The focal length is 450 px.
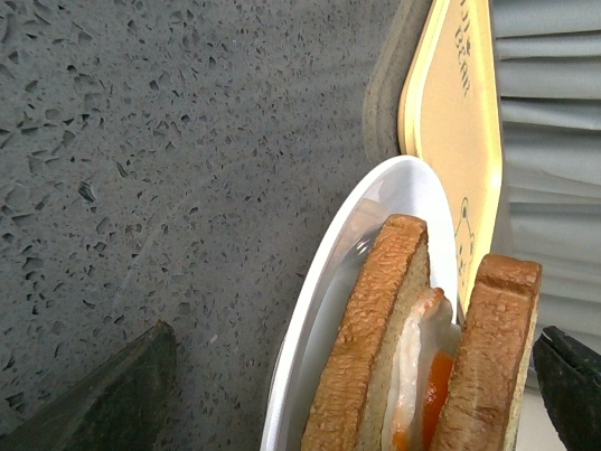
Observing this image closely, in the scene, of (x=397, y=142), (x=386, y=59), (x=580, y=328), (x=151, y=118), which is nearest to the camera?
(x=151, y=118)

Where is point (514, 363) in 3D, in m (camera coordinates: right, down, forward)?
(0.063, 0.041, 0.128)

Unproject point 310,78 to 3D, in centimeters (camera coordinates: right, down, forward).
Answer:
(0.4, -5.3, 16.4)

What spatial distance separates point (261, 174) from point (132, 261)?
0.173 ft

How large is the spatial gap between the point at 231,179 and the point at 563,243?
31.36 inches

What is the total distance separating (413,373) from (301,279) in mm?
53

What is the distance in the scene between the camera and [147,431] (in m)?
0.09

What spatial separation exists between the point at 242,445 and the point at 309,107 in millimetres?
117

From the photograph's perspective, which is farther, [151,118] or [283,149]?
[283,149]

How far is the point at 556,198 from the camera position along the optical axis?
681mm

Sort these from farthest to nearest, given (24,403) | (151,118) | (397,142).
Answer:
(397,142) → (151,118) → (24,403)

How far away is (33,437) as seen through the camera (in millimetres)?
65

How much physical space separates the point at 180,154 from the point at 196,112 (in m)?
0.01

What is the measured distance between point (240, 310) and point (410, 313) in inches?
2.82

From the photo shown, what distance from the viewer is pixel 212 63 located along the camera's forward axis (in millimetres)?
120

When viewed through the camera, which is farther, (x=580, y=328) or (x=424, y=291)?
(x=580, y=328)

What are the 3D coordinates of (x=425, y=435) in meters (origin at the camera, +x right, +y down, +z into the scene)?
(0.044, 0.075, 0.153)

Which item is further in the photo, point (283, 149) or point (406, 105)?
point (406, 105)

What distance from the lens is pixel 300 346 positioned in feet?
0.36

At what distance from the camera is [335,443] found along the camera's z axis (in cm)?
12.7

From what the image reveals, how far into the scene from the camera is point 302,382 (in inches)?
5.45

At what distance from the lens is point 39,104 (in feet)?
0.27

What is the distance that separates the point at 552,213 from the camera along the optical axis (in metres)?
0.75
